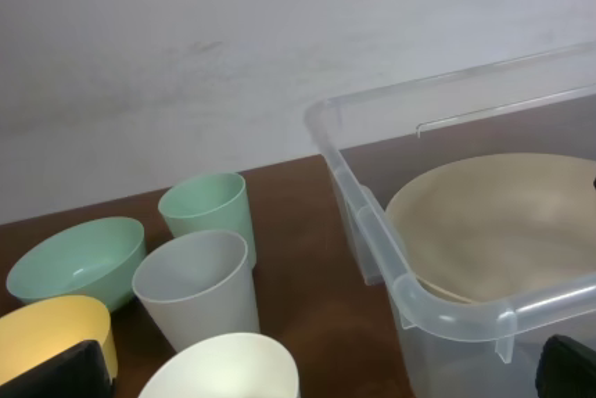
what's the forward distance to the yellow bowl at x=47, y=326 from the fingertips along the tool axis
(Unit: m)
approx. 0.193 meters
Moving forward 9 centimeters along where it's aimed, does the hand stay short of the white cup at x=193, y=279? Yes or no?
yes
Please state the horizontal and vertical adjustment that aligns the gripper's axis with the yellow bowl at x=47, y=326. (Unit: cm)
21.4 centimeters to the left and 16.1 centimeters down
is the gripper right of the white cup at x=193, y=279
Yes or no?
yes
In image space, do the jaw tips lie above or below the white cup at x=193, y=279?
below
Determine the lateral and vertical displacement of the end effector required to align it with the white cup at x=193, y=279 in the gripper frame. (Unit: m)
0.100 meters to the left and 0.124 meters down
